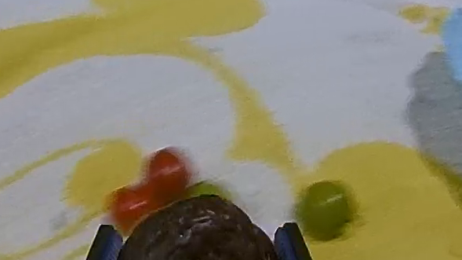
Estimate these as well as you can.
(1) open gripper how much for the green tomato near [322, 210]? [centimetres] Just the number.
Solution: 3.1
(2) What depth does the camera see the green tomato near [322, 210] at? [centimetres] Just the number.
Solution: 24.5
